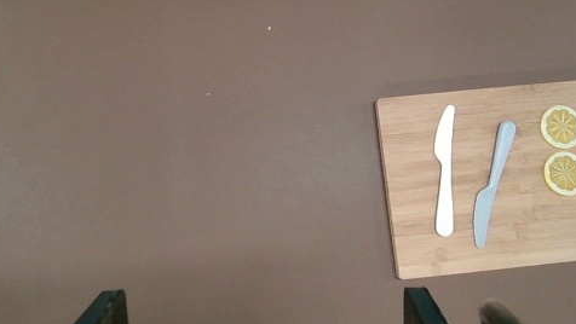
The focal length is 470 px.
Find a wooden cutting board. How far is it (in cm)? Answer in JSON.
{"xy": [539, 226], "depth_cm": 60.9}
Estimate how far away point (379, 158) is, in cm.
63.1
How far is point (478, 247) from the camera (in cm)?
60.2
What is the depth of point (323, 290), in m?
0.602
